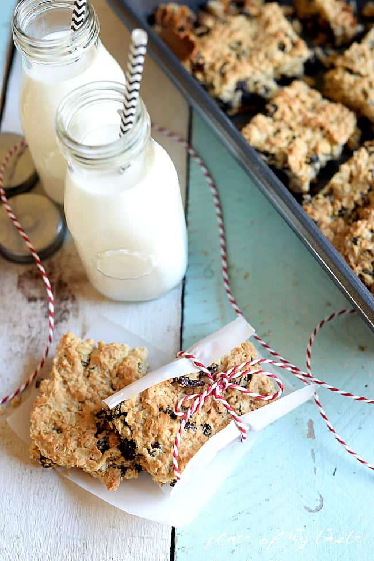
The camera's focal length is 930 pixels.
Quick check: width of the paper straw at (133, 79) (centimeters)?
My estimate is 0.7 centimeters.

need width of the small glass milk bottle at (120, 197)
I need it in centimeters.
That'd be about 6.7 centimeters.

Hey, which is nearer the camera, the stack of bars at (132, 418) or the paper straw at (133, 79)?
Looks like the paper straw.

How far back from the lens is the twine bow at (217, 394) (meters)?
It's about 0.551 meters away.

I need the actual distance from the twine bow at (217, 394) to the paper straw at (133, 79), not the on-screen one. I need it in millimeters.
About 194 millimeters apart.

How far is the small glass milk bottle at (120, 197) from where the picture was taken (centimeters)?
The camera is 52.4 centimeters from the small glass milk bottle at (120, 197).

